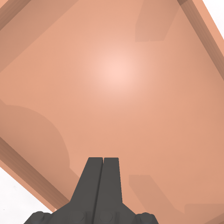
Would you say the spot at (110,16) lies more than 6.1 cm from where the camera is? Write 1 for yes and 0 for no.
1

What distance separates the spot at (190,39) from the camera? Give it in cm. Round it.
Somewhere near 13 cm.

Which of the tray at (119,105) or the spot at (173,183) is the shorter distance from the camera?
The tray at (119,105) is in front.

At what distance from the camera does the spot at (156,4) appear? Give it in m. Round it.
Somewhere near 0.13 m.

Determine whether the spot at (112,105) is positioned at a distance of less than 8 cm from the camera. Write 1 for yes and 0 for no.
0

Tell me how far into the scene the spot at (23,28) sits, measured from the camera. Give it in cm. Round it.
Its depth is about 13 cm.

